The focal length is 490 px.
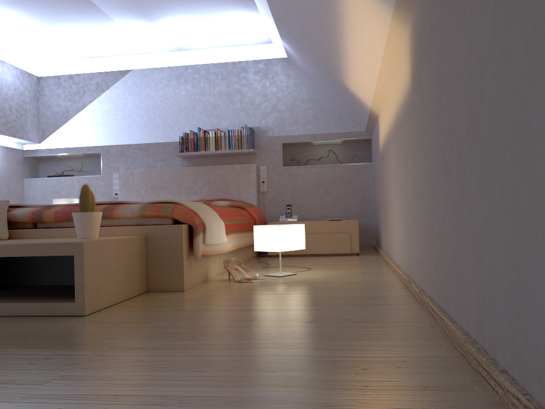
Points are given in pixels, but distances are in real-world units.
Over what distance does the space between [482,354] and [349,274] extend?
198cm

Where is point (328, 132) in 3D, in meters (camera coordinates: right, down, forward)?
(0.63, -0.81, 5.56)

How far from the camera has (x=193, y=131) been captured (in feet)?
18.7

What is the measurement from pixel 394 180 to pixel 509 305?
2227 millimetres

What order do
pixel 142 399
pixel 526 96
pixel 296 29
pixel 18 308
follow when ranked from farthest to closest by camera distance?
pixel 296 29 > pixel 18 308 > pixel 142 399 > pixel 526 96

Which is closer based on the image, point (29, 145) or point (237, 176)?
point (237, 176)

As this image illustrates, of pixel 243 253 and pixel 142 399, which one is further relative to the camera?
pixel 243 253

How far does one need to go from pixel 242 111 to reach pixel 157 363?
464 centimetres

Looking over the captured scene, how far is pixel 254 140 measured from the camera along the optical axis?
5683mm

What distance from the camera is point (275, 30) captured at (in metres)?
4.91

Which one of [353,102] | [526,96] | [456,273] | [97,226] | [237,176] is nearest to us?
[526,96]

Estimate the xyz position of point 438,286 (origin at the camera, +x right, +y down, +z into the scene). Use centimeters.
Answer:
(59, 29, 175)

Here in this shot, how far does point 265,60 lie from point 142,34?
4.53 ft

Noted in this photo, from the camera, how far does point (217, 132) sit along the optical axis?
18.3 ft

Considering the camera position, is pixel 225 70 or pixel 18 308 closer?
pixel 18 308

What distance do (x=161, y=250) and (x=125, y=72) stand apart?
393 cm

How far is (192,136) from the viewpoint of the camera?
5.59 m

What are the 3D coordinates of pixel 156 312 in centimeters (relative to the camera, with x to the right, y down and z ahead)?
(-49, 45, 206)

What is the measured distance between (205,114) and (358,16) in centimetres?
334

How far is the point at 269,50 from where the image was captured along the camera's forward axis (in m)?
5.68

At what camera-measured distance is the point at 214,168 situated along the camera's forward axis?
564 centimetres

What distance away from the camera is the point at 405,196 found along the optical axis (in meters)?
2.61

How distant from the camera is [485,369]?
3.59ft
